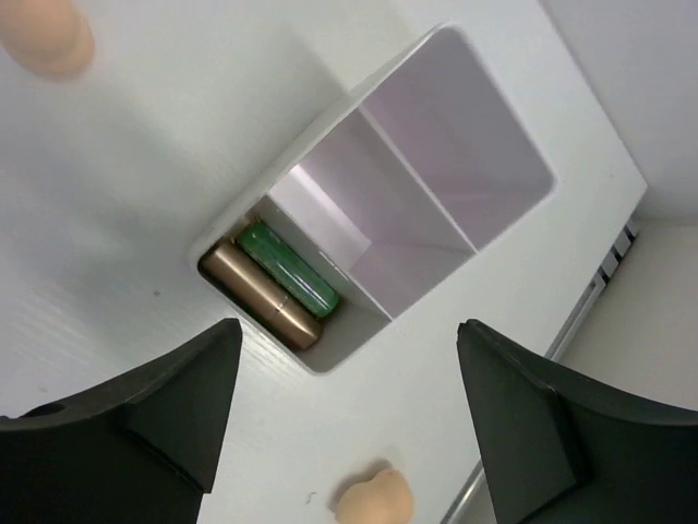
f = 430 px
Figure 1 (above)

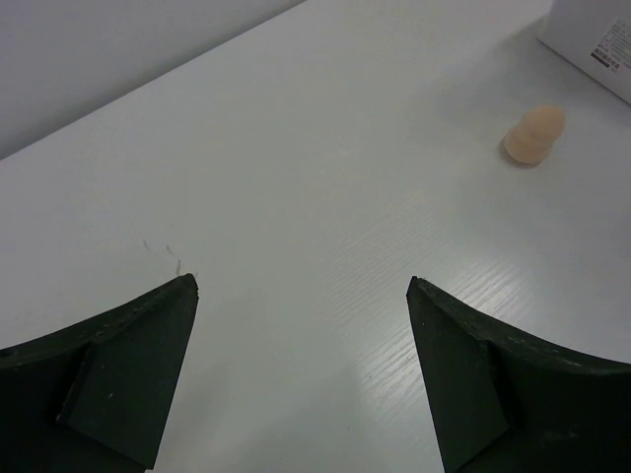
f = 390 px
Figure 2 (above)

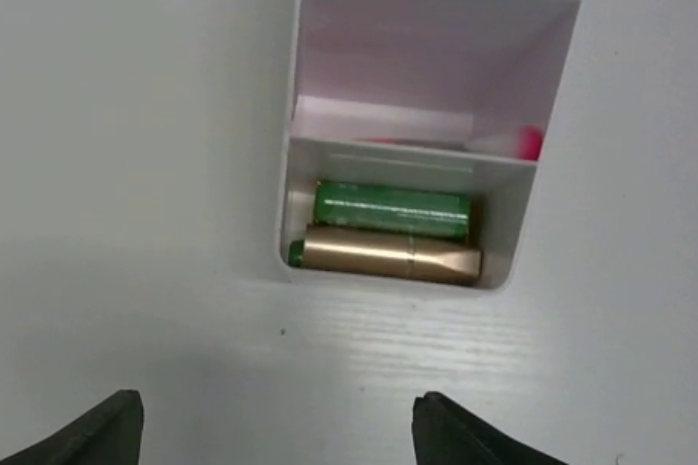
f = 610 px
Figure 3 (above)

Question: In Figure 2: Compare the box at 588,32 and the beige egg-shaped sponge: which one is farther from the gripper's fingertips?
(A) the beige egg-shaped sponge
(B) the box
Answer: (B) the box

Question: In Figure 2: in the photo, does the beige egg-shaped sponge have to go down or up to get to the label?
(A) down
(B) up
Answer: (B) up

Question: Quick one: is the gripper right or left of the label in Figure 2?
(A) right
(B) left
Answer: (B) left

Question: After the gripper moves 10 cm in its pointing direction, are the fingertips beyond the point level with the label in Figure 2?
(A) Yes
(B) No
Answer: (B) No

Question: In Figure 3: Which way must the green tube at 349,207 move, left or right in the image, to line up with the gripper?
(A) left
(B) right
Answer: (A) left

